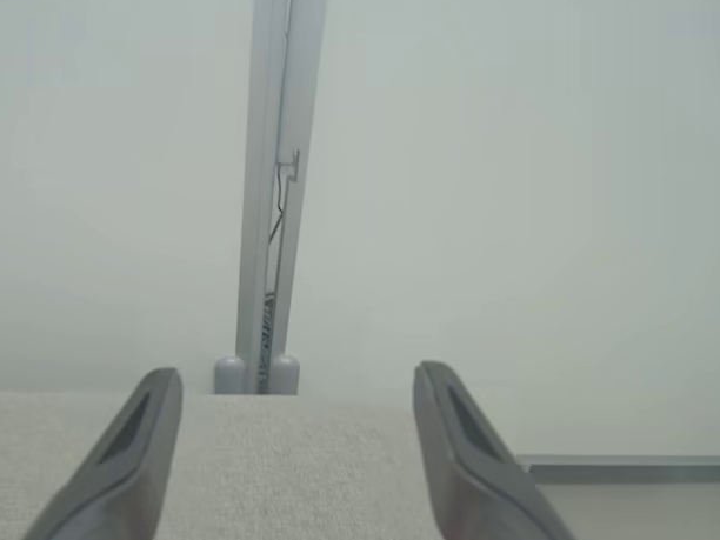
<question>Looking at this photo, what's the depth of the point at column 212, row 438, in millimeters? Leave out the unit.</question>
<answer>379</answer>
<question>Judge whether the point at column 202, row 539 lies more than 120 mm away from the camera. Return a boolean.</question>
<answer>True</answer>
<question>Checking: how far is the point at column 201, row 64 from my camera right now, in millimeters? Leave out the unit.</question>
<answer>494</answer>
